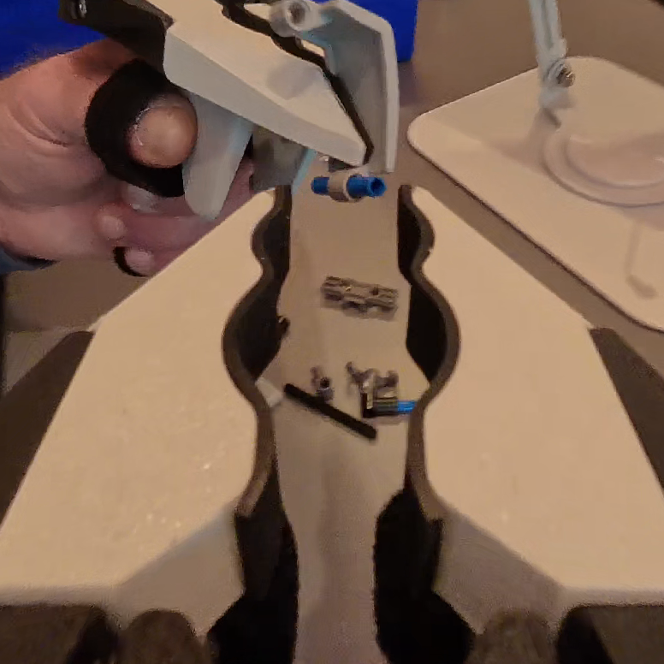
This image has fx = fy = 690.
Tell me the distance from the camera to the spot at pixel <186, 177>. 21.0cm.
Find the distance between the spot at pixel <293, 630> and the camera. 24.4cm.
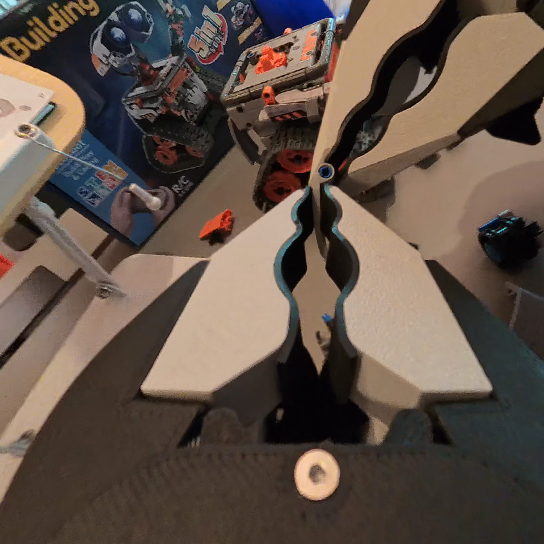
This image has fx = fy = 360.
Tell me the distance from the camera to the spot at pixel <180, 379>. 7.1cm.
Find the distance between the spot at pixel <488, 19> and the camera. 10.4cm.
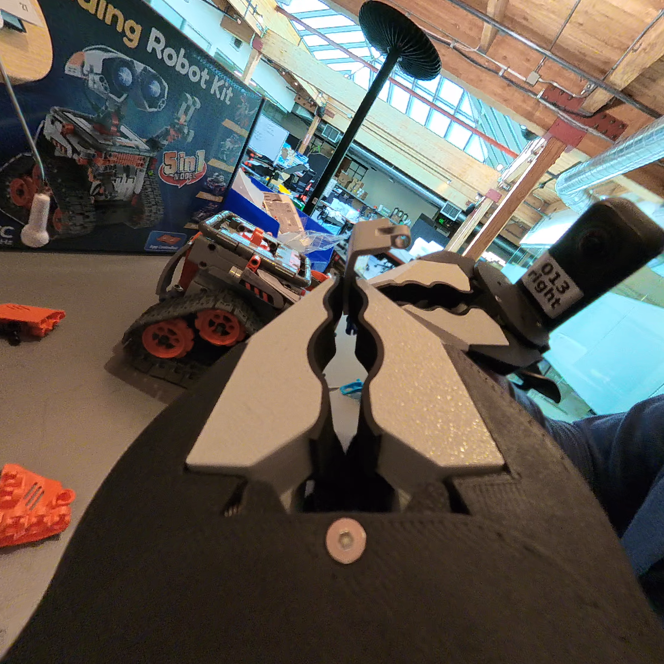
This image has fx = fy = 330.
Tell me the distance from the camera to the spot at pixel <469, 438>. 6.8cm.
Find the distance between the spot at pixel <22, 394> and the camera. 20.2cm.
